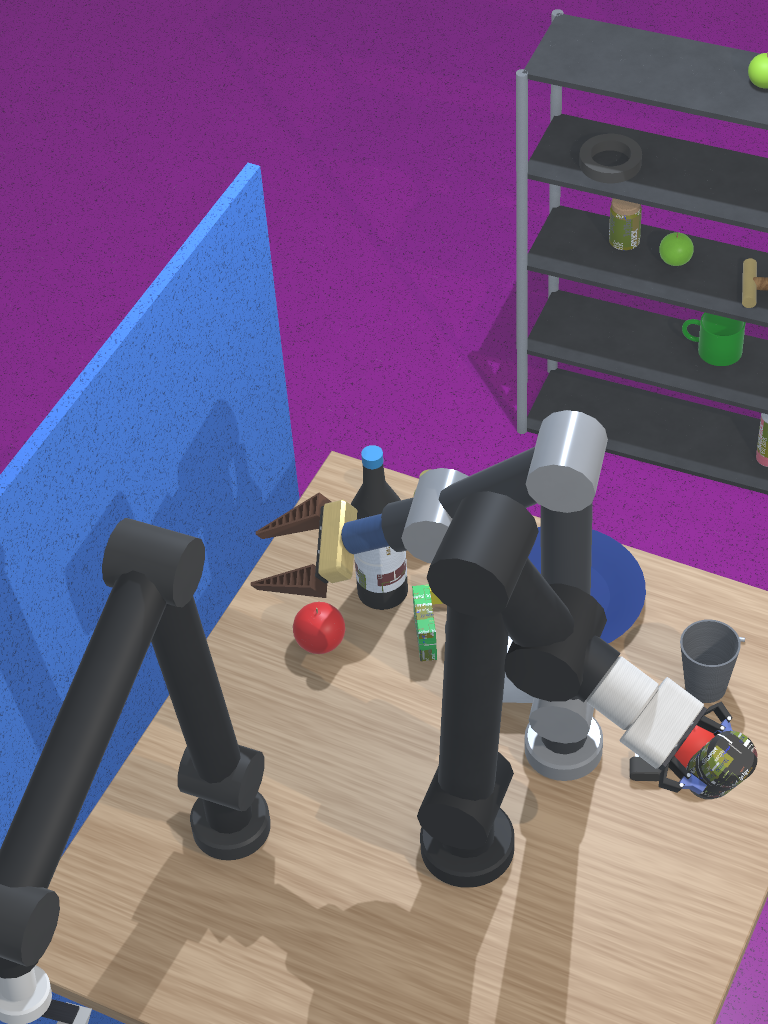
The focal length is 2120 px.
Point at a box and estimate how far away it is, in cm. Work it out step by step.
Position in the image: (424, 623)
Edges: (419, 585), (429, 660)
Apparent span = sqrt((429 - 419)^2 + (660 - 585)^2) = 76 px
Real span: about 11.0 cm
Distance = focal length * real span / apparent span = 2120 * 11.0 / 76 = 306.8 cm
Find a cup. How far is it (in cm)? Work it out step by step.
Position in the image: (708, 658)
Edges: (682, 661), (735, 661)
Apparent span = 735 - 682 = 53 px
Real span: about 7.3 cm
Distance = focal length * real span / apparent span = 2120 * 7.3 / 53 = 292.0 cm
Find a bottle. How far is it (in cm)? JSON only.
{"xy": [381, 564], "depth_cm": 307.4}
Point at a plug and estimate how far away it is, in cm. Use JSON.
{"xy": [642, 770], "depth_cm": 291.5}
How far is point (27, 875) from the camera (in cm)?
224.1
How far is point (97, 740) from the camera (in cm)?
230.6
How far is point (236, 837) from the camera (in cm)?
285.9
